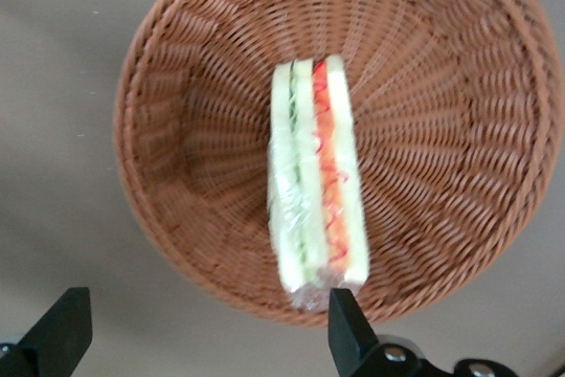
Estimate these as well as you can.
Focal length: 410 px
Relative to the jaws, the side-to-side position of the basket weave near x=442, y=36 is 153 millimeters to the right.
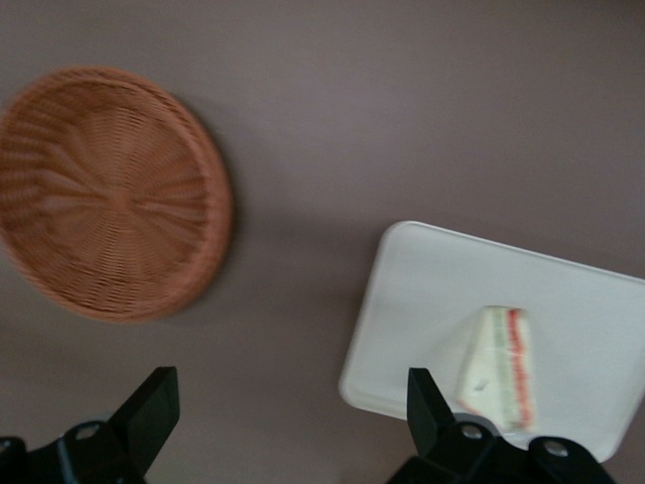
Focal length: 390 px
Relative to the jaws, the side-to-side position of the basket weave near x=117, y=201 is 248 millimeters to the left.
